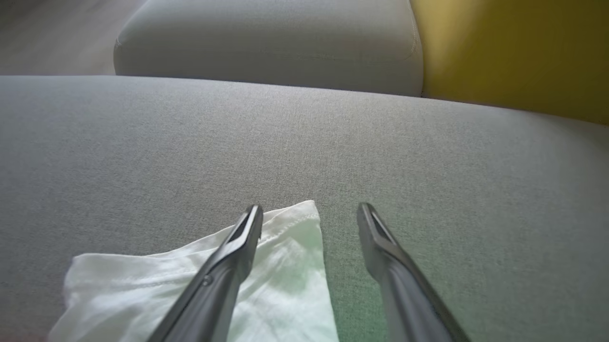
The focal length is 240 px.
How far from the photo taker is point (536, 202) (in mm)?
195

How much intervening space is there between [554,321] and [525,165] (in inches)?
5.57

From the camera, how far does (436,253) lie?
16.5 cm

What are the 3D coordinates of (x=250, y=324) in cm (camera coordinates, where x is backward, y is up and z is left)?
(-13.5, -8.8, 3.1)

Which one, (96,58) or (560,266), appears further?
(96,58)

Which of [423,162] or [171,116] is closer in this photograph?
[423,162]

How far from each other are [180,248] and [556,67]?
0.45 m

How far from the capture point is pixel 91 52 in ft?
3.53

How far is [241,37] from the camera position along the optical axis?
0.41m

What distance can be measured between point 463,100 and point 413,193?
0.829 feet

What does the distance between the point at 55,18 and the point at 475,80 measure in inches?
85.87

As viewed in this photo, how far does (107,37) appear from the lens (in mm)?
1156

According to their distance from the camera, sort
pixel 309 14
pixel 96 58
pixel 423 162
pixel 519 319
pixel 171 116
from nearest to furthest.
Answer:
1. pixel 519 319
2. pixel 423 162
3. pixel 171 116
4. pixel 309 14
5. pixel 96 58

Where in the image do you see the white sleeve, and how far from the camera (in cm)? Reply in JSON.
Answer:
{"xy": [285, 285], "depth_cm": 14.9}

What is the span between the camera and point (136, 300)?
133 millimetres

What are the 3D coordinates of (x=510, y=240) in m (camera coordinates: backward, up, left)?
(-0.173, -0.051, -0.154)

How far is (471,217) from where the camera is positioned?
18.3 cm

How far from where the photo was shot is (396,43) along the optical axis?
1.351 feet
